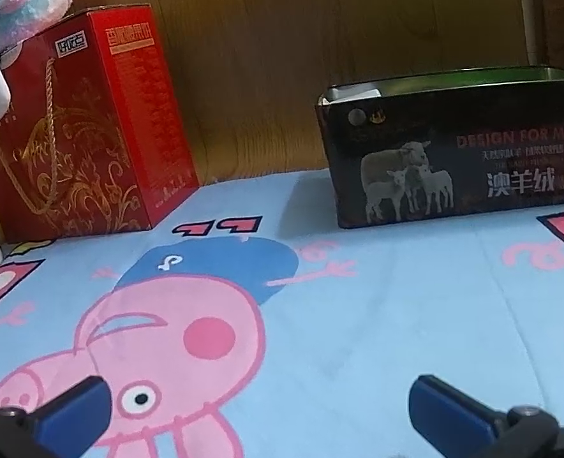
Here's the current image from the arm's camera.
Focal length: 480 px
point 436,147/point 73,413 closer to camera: point 73,413
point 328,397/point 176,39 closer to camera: point 328,397
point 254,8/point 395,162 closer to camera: point 395,162
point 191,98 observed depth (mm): 480
